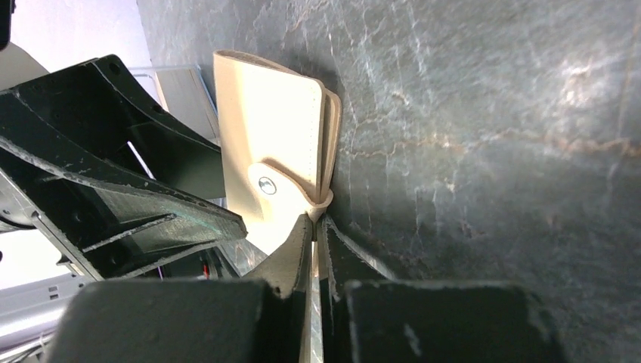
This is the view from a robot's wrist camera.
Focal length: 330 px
quick q: the spot at pixel (295, 77) under 22 cm from the cam? Return JSON.
Answer: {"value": true}
So how far away from us is the spot at pixel (88, 321) in this picture, in cm? Return JSON.
Answer: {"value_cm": 3.1}
Compute the depth of the spot at pixel (503, 247) in camera coordinates. Measure in cm. Return JSON.
Answer: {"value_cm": 7.9}
Which object has the greater depth, the spot at pixel (129, 161) or the spot at pixel (335, 188)? Return JSON.
Answer: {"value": "spot at pixel (129, 161)"}
